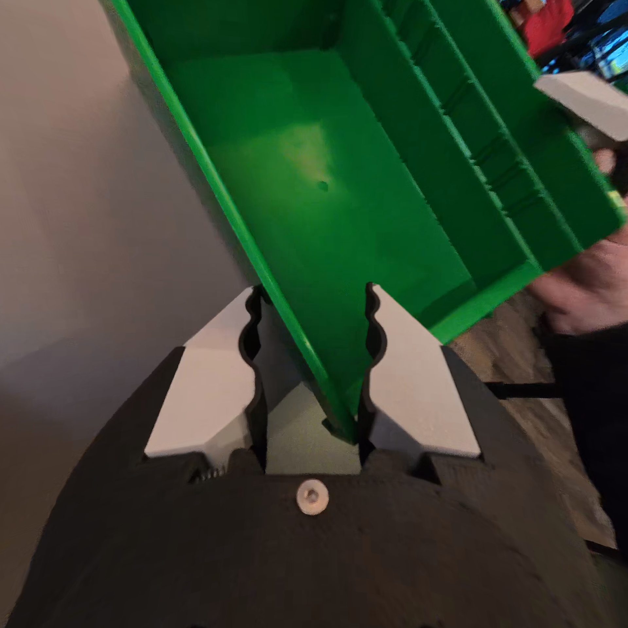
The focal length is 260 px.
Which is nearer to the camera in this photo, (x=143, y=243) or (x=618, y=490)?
(x=143, y=243)

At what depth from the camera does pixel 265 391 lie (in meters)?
0.184

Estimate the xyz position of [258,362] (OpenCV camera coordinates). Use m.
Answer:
(-0.039, 0.035, 0.186)

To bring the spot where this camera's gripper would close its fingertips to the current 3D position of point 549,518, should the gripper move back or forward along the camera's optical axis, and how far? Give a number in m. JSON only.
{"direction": "back", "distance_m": 0.102}

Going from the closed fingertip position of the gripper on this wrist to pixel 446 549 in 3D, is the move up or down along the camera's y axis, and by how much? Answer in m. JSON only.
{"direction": "down", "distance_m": 0.054}

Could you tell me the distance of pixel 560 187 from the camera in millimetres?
168

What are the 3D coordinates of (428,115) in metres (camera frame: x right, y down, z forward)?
(0.090, -0.155, 0.206)

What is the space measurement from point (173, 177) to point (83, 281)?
0.094 metres

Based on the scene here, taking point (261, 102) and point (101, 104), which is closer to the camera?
point (101, 104)

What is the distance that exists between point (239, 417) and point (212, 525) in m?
0.024

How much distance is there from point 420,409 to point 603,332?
26.3 centimetres

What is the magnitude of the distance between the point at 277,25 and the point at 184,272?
205mm

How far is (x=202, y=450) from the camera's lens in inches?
2.40

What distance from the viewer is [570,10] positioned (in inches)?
48.55

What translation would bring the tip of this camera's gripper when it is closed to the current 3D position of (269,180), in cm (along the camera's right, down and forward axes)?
(-3.4, -8.7, 5.0)

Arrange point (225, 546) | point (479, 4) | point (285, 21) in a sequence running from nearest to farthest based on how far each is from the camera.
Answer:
point (225, 546) < point (479, 4) < point (285, 21)

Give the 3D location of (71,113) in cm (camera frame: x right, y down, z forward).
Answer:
(-15.2, -12.5, 16.4)

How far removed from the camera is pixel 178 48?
0.184 metres

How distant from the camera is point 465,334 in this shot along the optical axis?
5.181ft

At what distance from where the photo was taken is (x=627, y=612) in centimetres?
19.0

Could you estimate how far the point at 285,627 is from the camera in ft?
0.119

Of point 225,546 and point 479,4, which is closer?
point 225,546

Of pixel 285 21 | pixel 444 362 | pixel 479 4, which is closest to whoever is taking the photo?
pixel 444 362

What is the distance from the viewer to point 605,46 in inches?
155.82

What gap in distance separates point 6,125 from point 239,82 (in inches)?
5.88

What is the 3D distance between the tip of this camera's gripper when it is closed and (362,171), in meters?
0.138

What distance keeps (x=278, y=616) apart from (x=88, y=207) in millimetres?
206
